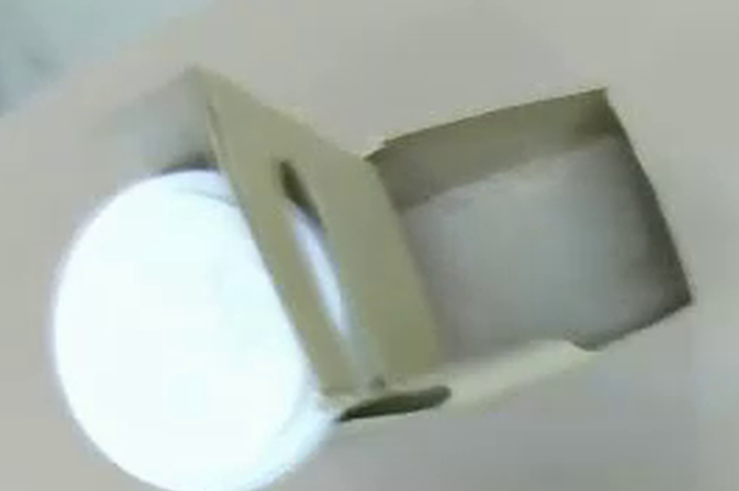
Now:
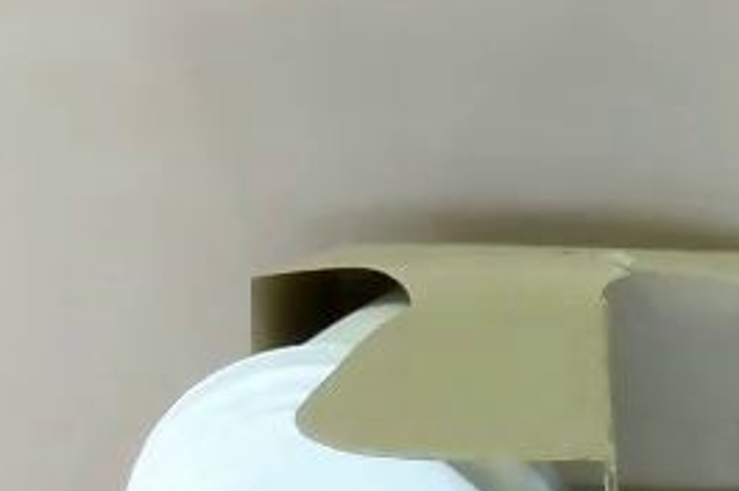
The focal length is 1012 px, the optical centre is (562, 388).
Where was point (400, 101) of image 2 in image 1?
hidden
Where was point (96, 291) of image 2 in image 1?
hidden
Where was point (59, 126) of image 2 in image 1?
[45, 249]
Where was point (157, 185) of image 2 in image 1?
hidden
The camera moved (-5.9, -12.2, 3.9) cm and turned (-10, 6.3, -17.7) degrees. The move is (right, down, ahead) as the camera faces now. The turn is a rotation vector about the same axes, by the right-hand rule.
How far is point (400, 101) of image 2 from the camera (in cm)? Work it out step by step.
Same point in image 1: hidden, so can't triangulate
Depth by eye ≈ 36.1 cm
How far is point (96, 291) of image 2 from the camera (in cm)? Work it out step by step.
Same point in image 1: hidden, so can't triangulate
Depth by eye ≈ 38.0 cm
